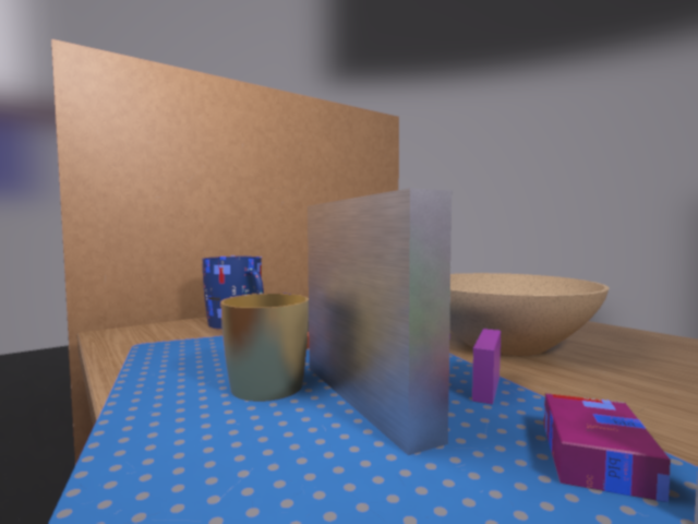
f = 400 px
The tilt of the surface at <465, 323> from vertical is 39 deg.
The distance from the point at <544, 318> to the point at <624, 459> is 21.5 cm.
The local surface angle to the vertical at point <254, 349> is 4 deg.
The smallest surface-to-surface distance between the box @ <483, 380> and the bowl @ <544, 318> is 2.7 cm.
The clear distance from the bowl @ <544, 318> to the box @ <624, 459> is 12.9 cm.
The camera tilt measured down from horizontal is 4 deg.
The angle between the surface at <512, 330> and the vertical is 39 deg.
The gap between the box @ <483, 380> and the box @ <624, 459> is 4.6 cm.
